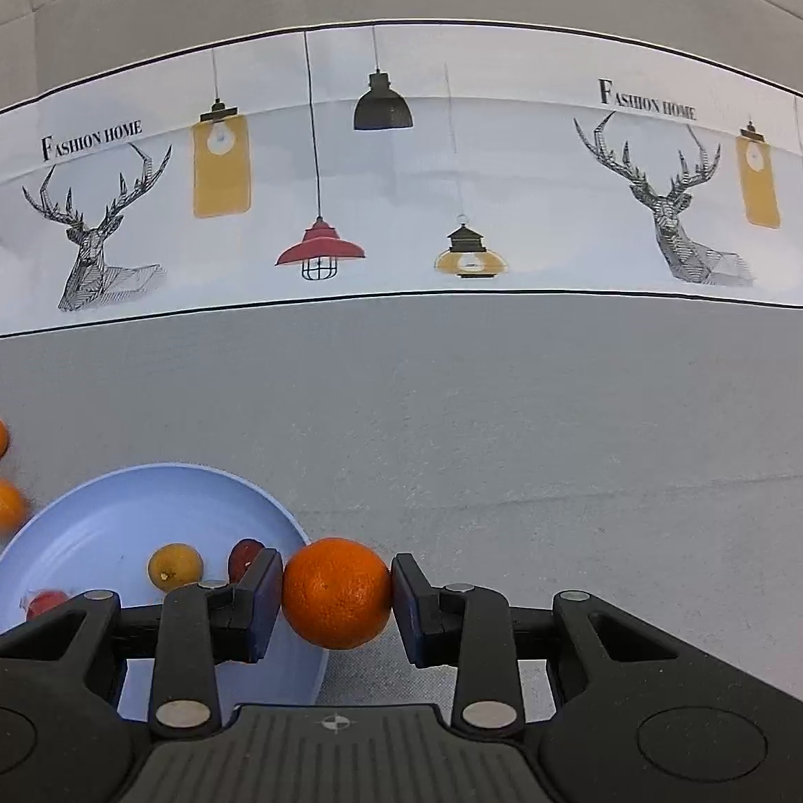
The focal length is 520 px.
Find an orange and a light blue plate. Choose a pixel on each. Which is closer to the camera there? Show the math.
Orange: pixel (336, 598), depth ≈ 13.0 cm
Light blue plate: pixel (96, 535), depth ≈ 28.5 cm
Comparison: 13.0 < 28.5
Closer: orange
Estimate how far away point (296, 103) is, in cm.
44.2
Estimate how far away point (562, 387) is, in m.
0.336
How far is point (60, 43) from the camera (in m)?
0.402
